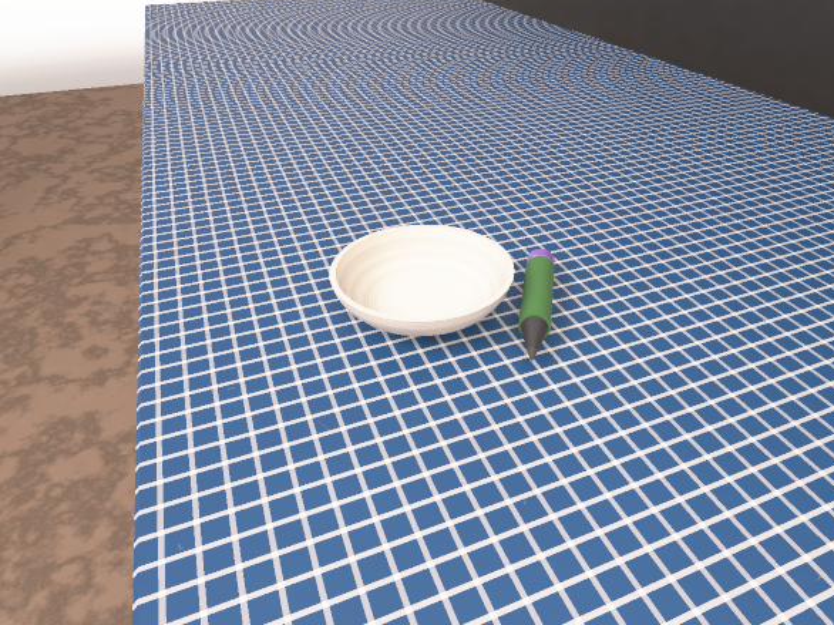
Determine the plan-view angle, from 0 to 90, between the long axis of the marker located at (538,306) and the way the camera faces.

14°

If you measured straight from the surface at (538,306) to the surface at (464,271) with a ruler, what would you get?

2.3 inches

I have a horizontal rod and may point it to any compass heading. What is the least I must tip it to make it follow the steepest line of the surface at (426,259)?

40°

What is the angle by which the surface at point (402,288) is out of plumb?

90°

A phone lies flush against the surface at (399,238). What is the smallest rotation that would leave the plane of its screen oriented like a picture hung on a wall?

22°

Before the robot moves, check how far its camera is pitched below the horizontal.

36°

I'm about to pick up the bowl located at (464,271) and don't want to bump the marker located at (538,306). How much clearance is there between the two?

0.4 inches

